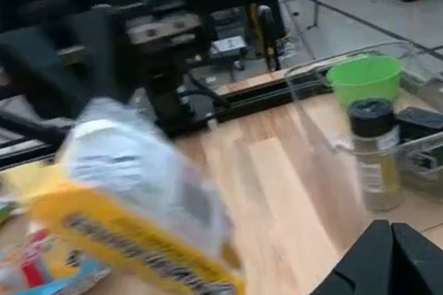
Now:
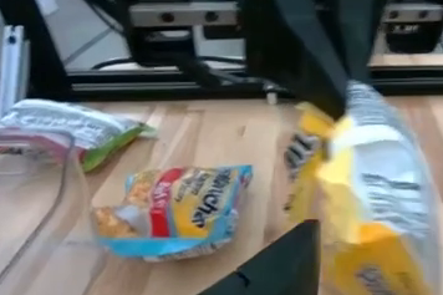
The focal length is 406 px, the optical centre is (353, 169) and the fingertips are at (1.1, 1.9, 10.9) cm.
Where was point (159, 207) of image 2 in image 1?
[30, 261]
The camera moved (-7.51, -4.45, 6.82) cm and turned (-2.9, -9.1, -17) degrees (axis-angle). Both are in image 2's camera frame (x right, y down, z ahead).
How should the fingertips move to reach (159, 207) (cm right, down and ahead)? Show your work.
Same point in image 1: (30, 261)
Lens distortion: small
With the camera's turn undone = (30, 261) rotated by (2.9, 9.1, 17) degrees = (117, 153)
Parallax in y = 153 − 207 = -54 px
Pixels from centre = 153 − 169 = -16 px
Depth = (focal length × move down − pixels from centre × move ahead) / parallax = (406 × (-4.45) − (-16) × 6.82) / (-54) = (-1806.7 − (-109.12)) / (-54) = -1697.58 / (-54) = 31.4 cm
Right of the camera = (x − centre x) × depth / focal length = (159 − 353) × 31.4 / 406 = -15.0 cm
Down from the camera = (y − centre y) × depth / focal length = (207 − 169) × 31.4 / 406 = 2.9 cm
From the fingertips = (right, down, depth) − fingertips = (-15.0, 2.9, 31.4) − (1.1, 1.9, 10.9) = (-16.1, 1.0, 20.5) cm
Would closing now pinch that exact spot? no
